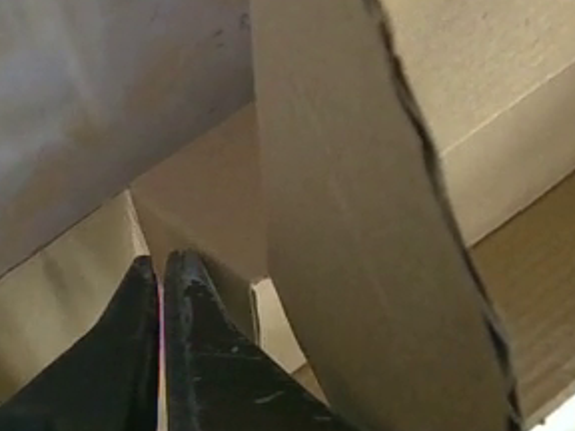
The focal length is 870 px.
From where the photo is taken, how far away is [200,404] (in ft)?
0.279

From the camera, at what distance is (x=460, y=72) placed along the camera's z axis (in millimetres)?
121

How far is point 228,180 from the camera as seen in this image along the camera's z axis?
0.174 meters

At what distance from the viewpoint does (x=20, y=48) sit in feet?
0.529

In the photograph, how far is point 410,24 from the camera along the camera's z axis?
0.108 m

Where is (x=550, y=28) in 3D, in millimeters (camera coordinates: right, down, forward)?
(38, -27, 130)

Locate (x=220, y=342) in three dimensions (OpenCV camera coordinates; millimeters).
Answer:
(-8, 15, 104)

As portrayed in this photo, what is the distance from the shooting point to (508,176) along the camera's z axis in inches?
9.38

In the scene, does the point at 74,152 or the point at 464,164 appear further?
the point at 464,164

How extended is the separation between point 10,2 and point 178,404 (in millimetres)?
101

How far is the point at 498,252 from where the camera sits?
9.52 inches

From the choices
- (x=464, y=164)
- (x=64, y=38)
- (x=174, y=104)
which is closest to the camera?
(x=64, y=38)

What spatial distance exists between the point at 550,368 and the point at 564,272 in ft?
0.096

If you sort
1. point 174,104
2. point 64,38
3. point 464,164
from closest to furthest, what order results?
1. point 64,38
2. point 174,104
3. point 464,164

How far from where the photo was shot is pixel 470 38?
0.118 m

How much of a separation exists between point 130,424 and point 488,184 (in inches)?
6.73

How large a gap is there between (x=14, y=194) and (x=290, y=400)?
104mm

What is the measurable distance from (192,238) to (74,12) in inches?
1.97

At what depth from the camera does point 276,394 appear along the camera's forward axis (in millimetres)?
90

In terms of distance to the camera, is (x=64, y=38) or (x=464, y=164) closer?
(x=64, y=38)

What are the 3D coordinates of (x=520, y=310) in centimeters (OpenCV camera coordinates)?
(5.7, 2.4, 22.9)

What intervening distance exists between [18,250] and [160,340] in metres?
0.083
